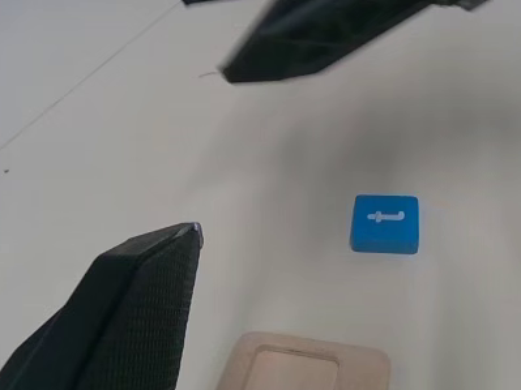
If a curtain were drawn across the photo starting from the left edge, would the blue tile @ [385, 219] be hidden before the centre is?
Answer: no
If you counted objects on each side of the photo's vertical midline, which side's count, right or left, would include the blue tile @ [385, 219]?
Answer: right
